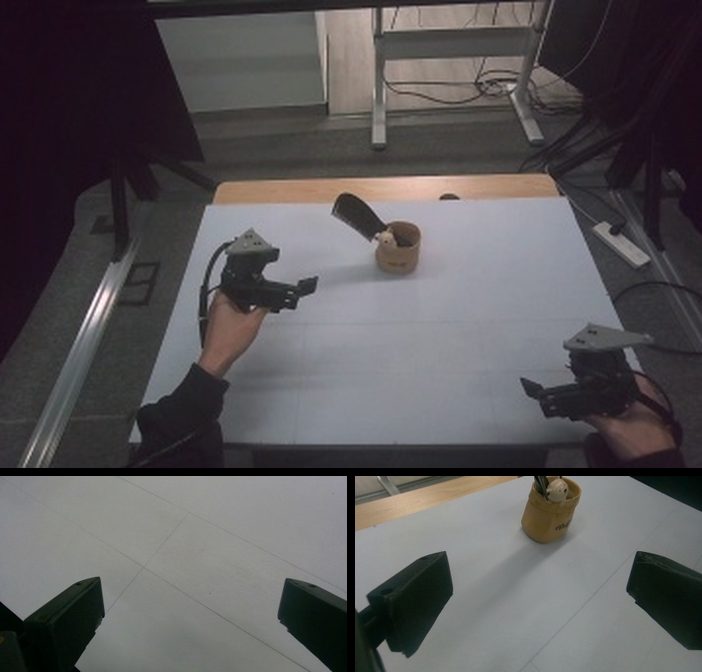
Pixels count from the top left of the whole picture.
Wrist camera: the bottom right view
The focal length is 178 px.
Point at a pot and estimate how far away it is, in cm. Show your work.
Position in the image: (550, 514)
Opposite edges: (528, 501), (572, 517)
Apparent size = sqrt((572 - 528)**2 + (517 - 501)**2) = 47 px
Actual size ~ 7.3 cm
Distance from the camera = focal length * actual size / apparent size = 178 * 7.3 / 47 = 27.6 cm
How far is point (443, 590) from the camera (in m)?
0.08
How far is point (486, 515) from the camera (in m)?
0.32
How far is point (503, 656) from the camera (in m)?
0.19
